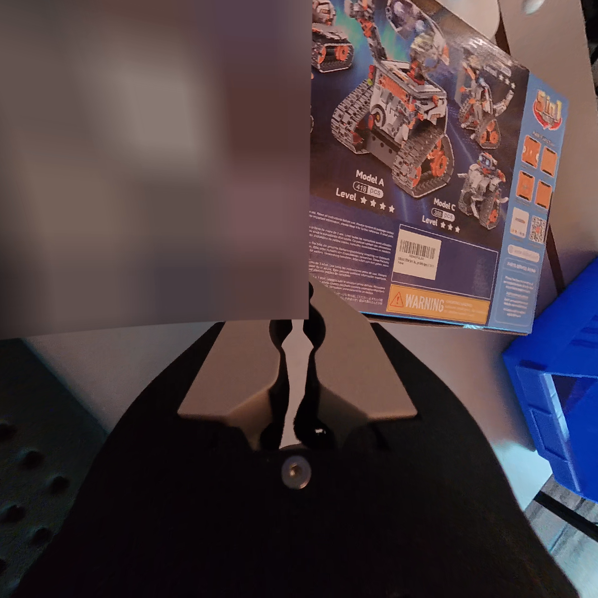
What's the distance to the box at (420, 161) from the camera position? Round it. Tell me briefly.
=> Around 18 cm.
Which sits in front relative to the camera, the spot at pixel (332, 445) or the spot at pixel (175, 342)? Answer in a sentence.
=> The spot at pixel (175, 342) is nearer the lens.
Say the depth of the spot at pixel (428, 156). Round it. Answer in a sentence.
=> The camera is 18 cm from the spot at pixel (428, 156).
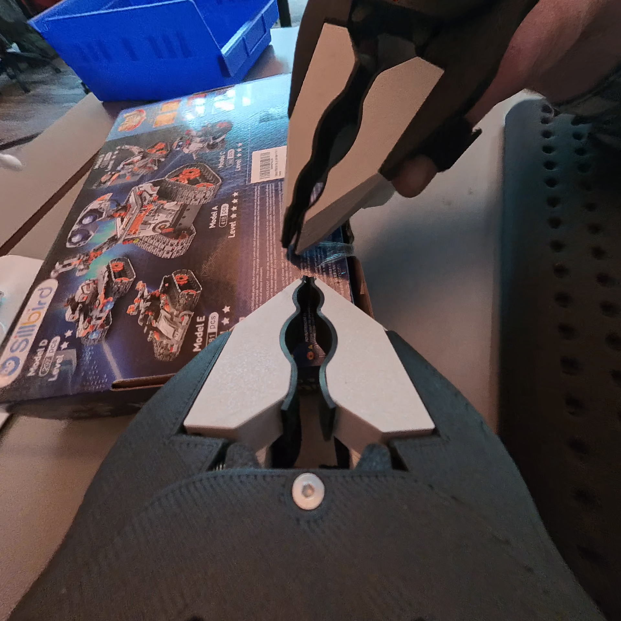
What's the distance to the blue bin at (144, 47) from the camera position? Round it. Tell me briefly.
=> Around 35 cm.
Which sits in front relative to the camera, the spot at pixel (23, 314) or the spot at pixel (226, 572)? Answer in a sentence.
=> The spot at pixel (226, 572) is nearer the lens.
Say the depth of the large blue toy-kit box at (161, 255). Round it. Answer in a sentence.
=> The camera is 18 cm from the large blue toy-kit box at (161, 255).
